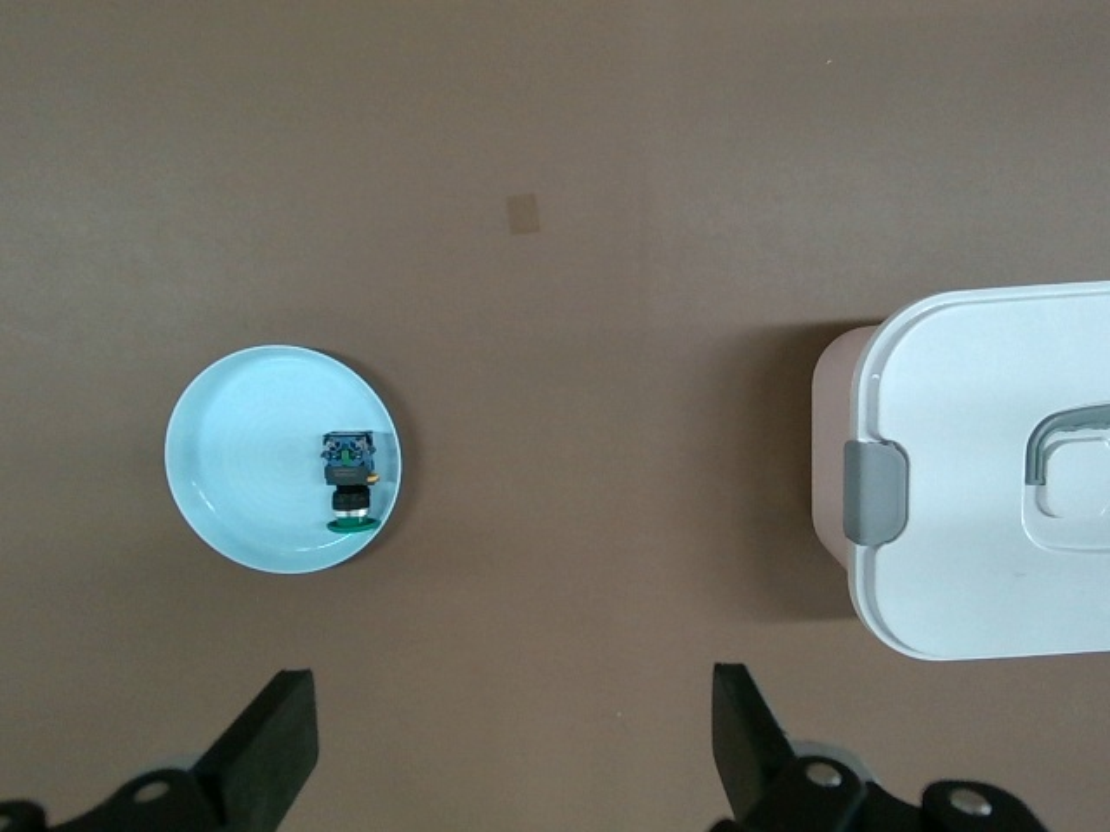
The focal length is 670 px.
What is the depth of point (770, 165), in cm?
52.6
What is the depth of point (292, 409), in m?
0.537
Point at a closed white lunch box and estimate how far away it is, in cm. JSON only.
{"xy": [989, 470], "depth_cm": 40.7}
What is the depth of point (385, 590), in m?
0.564
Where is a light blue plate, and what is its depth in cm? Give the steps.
Position in the image: (217, 470)
Edge pixels: (165, 459), (401, 459)
Apparent size = 401 - 165 = 236 px
Real size ≈ 18.5 cm
Depth = focal length · real size / apparent size = 670 · 18.5 / 236 = 52.5 cm
